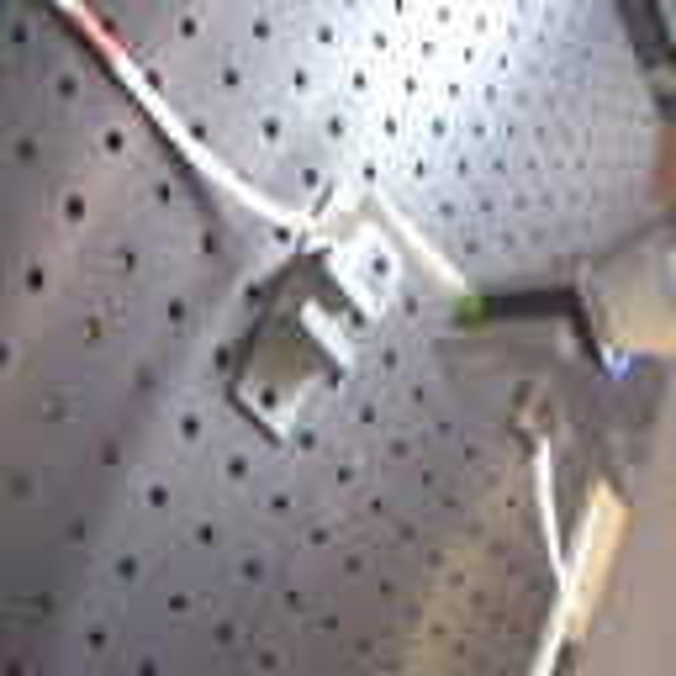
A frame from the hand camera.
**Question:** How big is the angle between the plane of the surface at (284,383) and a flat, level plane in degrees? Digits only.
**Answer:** 1

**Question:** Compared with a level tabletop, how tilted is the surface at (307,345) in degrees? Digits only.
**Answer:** 89

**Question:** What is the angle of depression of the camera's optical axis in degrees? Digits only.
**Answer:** 54

